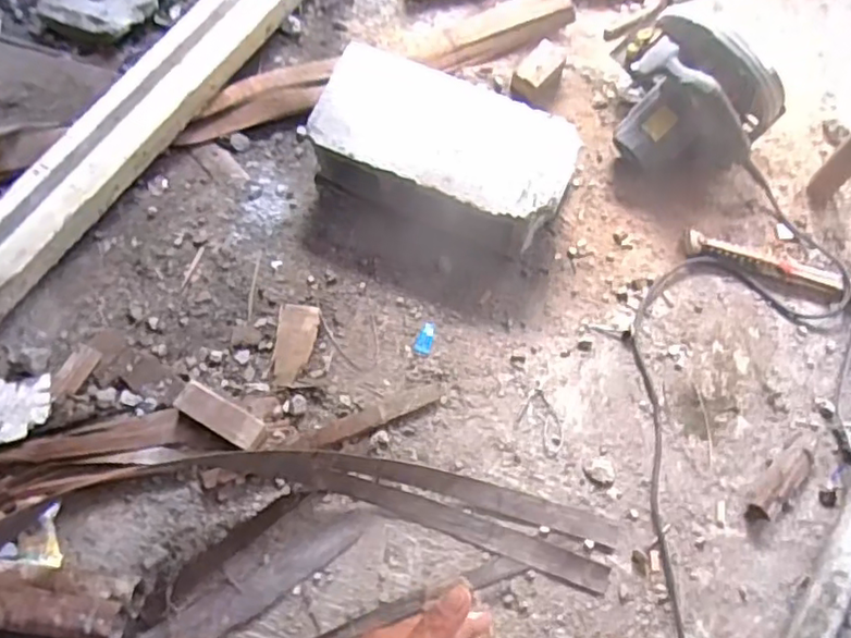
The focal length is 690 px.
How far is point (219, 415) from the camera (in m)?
0.943
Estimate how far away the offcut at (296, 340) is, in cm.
103.8
